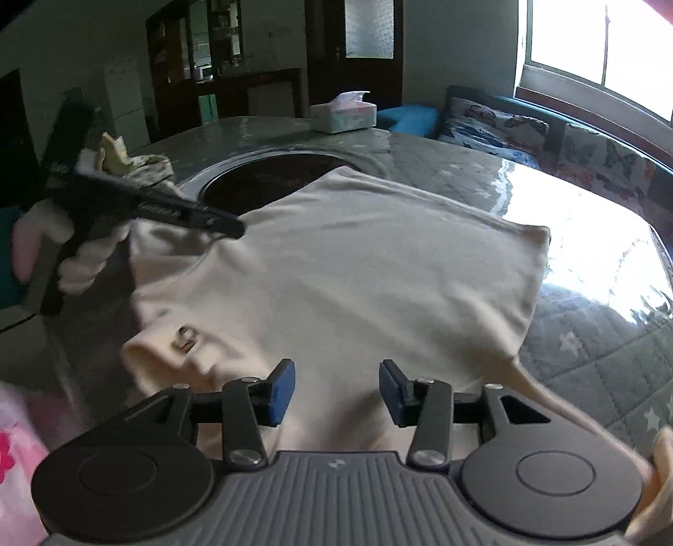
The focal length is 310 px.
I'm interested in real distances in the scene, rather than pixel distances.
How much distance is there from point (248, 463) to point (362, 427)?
106mm

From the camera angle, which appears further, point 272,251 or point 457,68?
point 457,68

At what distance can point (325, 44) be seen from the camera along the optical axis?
2.056m

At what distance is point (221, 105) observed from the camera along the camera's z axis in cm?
280.9

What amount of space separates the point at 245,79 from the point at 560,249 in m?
2.832

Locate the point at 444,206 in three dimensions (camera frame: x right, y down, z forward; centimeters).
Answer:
(12.2, -9.7, 33.1)

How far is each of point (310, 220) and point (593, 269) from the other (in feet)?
1.035

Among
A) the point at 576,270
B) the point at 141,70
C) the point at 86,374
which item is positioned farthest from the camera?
the point at 141,70

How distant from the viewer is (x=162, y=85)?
3.254 meters

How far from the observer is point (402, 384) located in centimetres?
10.0

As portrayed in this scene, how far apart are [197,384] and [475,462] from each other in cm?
13.6

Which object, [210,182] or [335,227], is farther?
[210,182]

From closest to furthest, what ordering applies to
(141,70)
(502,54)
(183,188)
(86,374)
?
(86,374)
(183,188)
(502,54)
(141,70)

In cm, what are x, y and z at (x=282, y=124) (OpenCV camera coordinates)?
(-13.5, -41.5, 69.2)

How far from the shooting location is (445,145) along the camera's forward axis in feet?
1.786

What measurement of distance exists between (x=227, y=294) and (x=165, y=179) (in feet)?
1.162

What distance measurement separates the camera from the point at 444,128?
5.029 ft

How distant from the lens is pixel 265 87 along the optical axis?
2.422 metres

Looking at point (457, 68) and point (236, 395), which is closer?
point (236, 395)

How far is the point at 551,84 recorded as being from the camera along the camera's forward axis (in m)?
1.559

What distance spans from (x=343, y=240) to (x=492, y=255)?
138 mm

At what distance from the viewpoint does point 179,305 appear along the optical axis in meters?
0.217

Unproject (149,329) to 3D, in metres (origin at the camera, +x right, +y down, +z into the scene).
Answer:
(-0.121, 0.025, 0.176)
